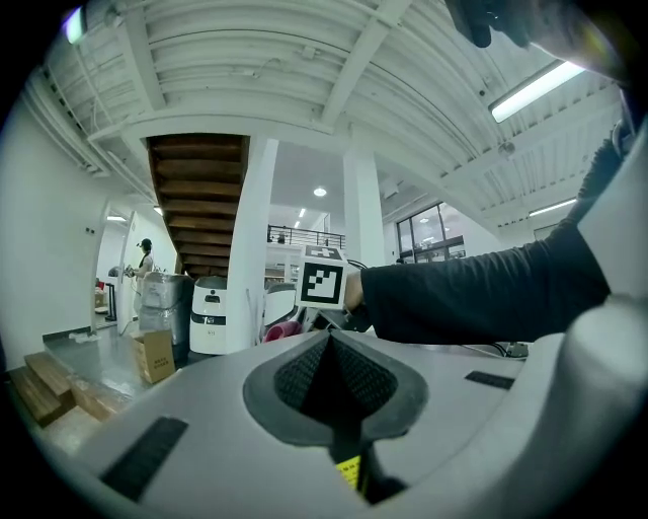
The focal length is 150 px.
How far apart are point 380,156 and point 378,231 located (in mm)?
1017

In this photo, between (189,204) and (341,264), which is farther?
(189,204)

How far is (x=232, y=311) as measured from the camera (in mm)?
944

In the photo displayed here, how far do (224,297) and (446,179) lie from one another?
3.532 metres

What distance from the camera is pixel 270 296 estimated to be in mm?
1363

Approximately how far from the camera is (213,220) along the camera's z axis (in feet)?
6.467

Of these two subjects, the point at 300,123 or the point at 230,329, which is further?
the point at 300,123

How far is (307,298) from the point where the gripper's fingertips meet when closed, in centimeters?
9.3

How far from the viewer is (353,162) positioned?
1.291 metres

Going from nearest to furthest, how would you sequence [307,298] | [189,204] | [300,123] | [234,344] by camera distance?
[307,298]
[234,344]
[300,123]
[189,204]

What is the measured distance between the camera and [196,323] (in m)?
1.320

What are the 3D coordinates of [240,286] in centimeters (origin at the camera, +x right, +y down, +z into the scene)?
(-64.4, 21.8, 101.3)

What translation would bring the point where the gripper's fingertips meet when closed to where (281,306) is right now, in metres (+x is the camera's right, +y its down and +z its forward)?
(-0.432, 0.403, 1.206)

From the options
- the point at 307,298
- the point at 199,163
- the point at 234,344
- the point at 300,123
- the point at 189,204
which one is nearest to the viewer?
the point at 307,298

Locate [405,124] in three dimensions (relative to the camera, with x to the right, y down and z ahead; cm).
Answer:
(86.7, -149.8, 129.7)

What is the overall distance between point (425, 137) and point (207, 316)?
3.341 metres

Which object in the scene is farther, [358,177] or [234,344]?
[358,177]

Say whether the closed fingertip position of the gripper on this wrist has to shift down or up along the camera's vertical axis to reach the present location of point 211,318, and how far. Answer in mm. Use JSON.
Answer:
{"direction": "down", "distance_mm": 647}

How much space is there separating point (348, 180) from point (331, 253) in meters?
1.385

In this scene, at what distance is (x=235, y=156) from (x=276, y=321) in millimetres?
1890

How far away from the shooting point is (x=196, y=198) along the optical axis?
1696 mm

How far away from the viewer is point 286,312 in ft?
4.280

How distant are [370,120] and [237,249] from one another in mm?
1844

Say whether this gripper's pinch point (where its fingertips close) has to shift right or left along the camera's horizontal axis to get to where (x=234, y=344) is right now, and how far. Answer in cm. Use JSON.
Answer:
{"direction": "left", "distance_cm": 68.2}

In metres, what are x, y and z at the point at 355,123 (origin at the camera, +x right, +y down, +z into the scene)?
(0.300, -1.480, 1.365)

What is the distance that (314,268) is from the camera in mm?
196

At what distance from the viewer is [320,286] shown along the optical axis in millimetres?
197
